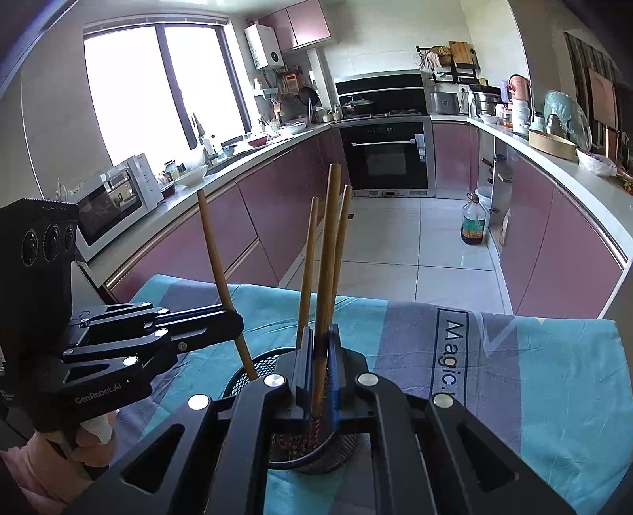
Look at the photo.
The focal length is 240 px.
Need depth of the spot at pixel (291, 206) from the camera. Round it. About 149 centimetres from the camera.
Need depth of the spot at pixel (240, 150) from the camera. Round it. About 151 centimetres from the camera.
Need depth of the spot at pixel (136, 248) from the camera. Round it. About 60 centimetres from the camera.
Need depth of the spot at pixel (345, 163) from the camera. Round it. About 211 centimetres from the camera.
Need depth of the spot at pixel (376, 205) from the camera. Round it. About 212 centimetres from the camera.
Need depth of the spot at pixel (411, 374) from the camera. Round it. About 22 centimetres from the camera.
